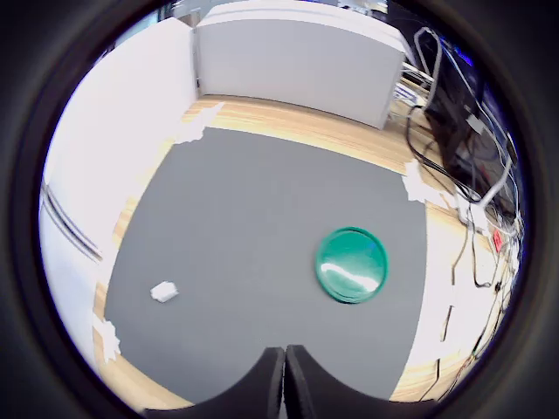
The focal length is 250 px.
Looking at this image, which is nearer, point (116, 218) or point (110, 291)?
point (110, 291)

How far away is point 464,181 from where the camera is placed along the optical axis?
12.88 inches

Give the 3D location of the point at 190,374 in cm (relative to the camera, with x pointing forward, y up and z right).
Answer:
(18.6, -17.5, -10.0)

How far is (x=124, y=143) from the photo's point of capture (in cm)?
24.3

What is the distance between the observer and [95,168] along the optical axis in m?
0.191

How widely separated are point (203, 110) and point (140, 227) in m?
0.237

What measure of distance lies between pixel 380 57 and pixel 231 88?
27.4 centimetres

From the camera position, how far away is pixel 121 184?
0.266 meters

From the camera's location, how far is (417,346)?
0.670 feet

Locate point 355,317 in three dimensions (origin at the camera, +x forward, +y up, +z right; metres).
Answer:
(0.230, -0.107, 0.078)

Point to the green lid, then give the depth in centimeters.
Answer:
[351,264], 25.7 centimeters

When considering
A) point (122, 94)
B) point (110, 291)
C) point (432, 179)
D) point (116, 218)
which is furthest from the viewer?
point (432, 179)

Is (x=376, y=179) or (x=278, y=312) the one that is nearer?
(x=278, y=312)

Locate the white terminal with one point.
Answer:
[164, 291]

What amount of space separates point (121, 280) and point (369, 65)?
454 mm

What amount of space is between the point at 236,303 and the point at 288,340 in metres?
0.067

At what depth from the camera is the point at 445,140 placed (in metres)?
0.330

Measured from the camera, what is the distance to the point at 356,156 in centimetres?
33.8

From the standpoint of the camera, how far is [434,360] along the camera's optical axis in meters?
0.186
